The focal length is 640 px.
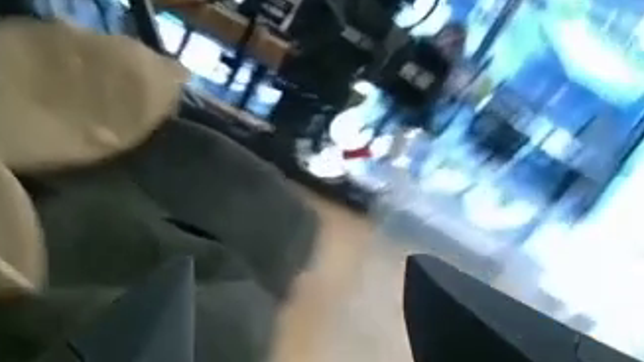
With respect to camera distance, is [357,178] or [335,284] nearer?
[335,284]

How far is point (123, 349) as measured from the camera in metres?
0.068

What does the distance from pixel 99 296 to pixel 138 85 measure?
19.5 centimetres

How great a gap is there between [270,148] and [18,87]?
0.409 meters

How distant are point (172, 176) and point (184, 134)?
3.1 cm

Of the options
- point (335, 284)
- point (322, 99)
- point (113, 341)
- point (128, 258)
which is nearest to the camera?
point (113, 341)

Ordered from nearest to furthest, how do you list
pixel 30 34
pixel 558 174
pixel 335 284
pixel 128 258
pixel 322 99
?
pixel 128 258 < pixel 30 34 < pixel 335 284 < pixel 322 99 < pixel 558 174

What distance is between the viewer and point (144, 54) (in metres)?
0.424

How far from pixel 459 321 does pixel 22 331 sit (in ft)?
0.705

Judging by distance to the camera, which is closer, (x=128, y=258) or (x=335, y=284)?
(x=128, y=258)

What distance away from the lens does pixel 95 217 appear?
34.2cm

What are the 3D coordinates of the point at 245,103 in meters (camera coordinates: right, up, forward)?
(-0.100, 0.099, 0.815)

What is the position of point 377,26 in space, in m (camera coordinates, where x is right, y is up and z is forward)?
(0.048, 0.141, 0.593)

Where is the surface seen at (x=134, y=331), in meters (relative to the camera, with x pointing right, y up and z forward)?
(-0.022, -0.018, 0.073)

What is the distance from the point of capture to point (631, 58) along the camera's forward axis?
12.818 ft

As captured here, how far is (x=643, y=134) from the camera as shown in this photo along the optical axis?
401.4 centimetres

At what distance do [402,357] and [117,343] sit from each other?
0.471 m

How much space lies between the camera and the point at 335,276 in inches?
22.92

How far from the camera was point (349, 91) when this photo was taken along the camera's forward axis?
750 mm

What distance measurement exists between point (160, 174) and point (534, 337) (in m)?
0.338

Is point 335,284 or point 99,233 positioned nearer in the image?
point 99,233

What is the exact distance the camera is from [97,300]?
0.823 feet

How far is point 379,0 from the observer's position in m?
0.605
